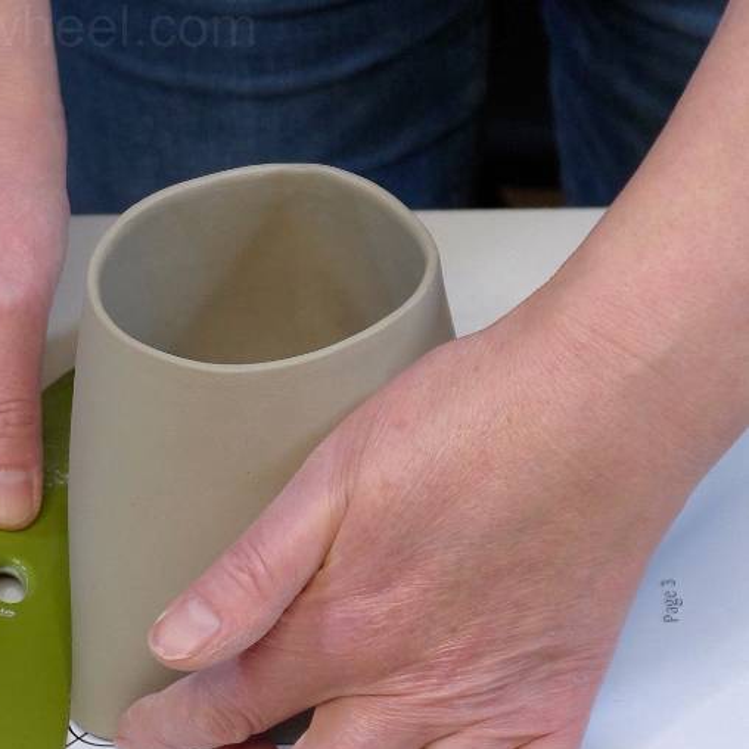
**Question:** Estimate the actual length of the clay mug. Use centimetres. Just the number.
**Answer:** 12.6

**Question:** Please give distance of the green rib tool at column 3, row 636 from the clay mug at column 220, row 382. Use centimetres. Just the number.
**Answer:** 10.0

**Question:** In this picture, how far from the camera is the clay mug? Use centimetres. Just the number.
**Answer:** 42.4

